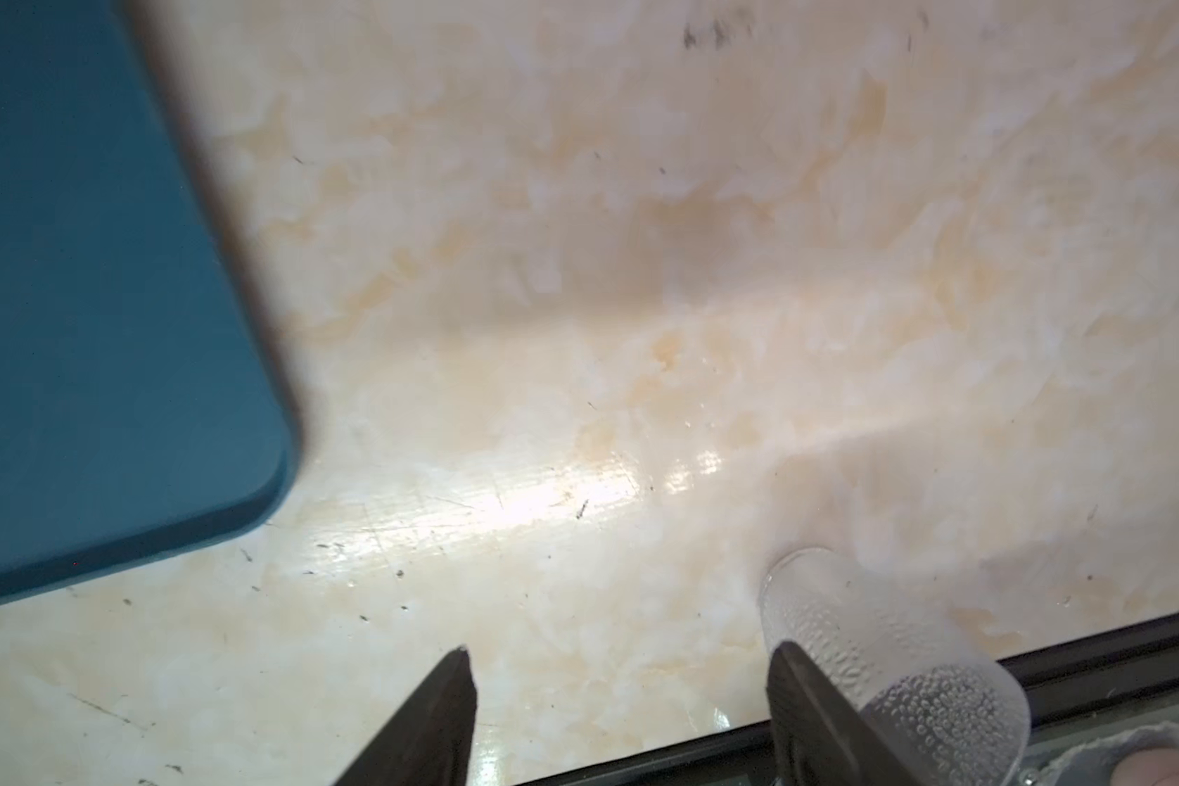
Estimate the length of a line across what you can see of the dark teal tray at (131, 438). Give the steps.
Real size ≈ 16.5 cm
Edge pixels: (130, 43), (130, 565)
Size in the image = 565 - 43 = 522 px
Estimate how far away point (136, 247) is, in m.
0.156
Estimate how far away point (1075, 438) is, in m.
0.226
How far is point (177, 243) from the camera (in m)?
0.157
